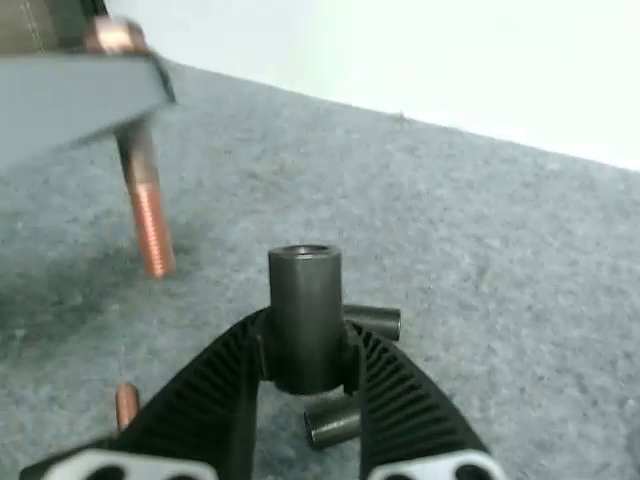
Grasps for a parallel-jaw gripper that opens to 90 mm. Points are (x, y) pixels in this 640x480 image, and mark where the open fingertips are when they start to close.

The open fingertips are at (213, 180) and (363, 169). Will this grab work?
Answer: No

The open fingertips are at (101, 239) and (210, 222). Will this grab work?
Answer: Yes

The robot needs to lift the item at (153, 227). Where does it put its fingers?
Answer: [[99, 238], [208, 227]]

